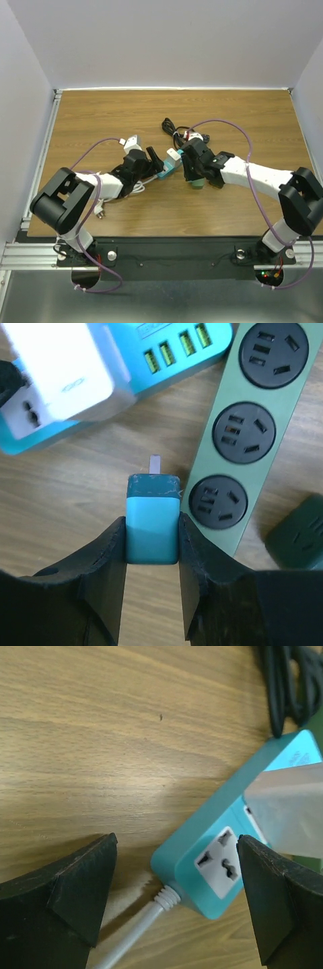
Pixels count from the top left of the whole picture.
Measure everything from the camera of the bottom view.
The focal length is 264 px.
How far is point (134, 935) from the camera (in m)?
0.148
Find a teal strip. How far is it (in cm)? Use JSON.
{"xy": [221, 819], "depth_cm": 16.0}
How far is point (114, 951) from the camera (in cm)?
14.2
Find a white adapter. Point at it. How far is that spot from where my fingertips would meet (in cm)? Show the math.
Where the fingertips would meet: at (177, 840), depth ≈ 14.9 cm
White adapter: at (310, 811), depth ≈ 13.7 cm
Forward = object depth - fingertip depth = 13.7 - 14.9 = -1.2 cm
Right of the fingertips ≈ 7.0 cm
Down from the fingertips ≈ -1.6 cm
Straight-line distance = sqrt(forward^2 + right^2 + down^2) = sqrt((-1.2)^2 + 7.0^2 + (-1.6)^2) = 7.3 cm
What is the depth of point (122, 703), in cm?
15.7
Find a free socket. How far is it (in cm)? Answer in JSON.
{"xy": [217, 862], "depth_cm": 15.9}
